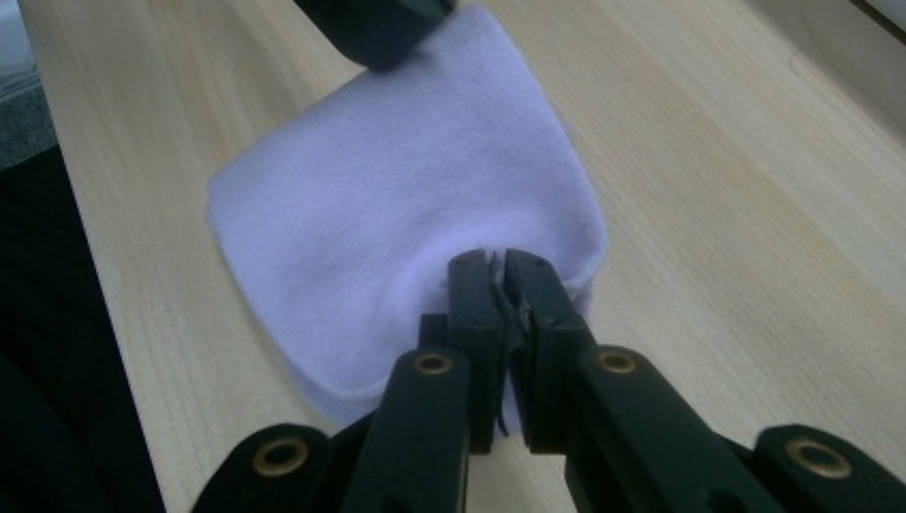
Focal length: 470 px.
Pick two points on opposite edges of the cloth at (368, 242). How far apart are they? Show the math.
True size ≈ 7.4 cm
Edges: (252, 309), (562, 132)
Size in the image = sqrt((562 - 252)^2 + (309 - 132)^2) = 357 px
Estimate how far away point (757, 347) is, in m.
0.123
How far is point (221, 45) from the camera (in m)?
0.169
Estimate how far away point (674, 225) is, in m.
0.137
